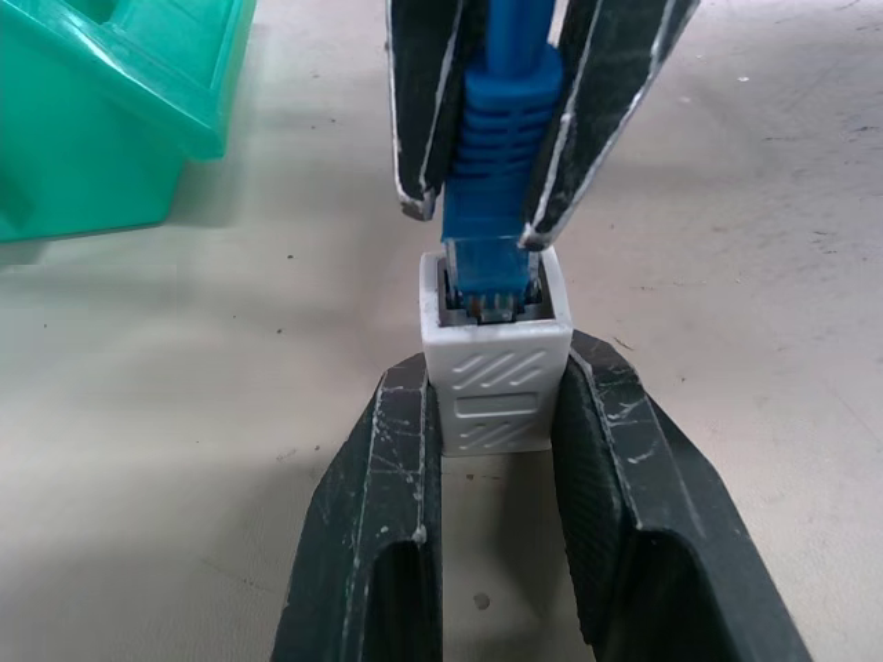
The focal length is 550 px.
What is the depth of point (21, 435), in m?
0.10
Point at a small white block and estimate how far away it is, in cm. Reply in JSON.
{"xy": [494, 373], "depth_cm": 8.1}
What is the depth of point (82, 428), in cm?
10.2
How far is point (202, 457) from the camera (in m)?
0.10
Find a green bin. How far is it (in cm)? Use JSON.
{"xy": [117, 88], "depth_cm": 10.6}
